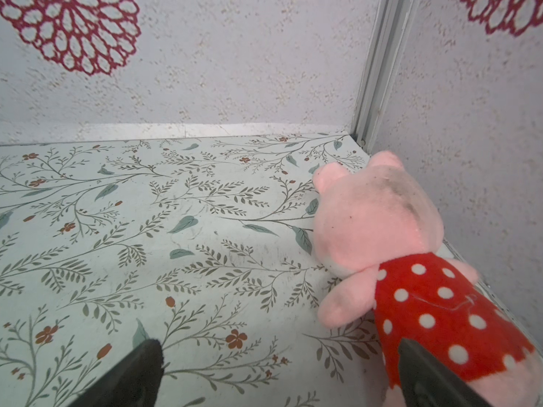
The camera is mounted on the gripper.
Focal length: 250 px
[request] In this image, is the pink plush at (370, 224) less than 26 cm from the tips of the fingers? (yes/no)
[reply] Yes.
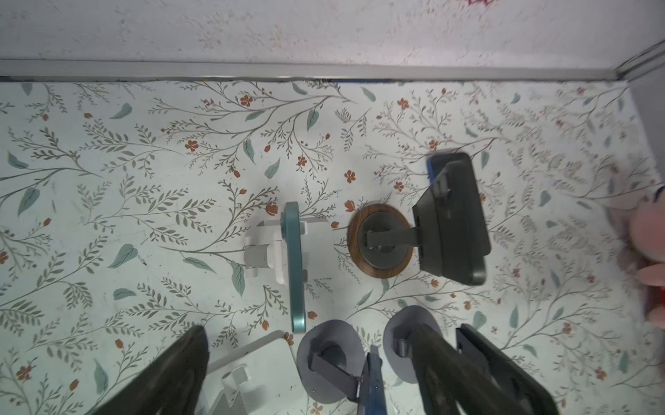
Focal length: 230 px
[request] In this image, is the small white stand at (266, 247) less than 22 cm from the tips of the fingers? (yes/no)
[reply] Yes.
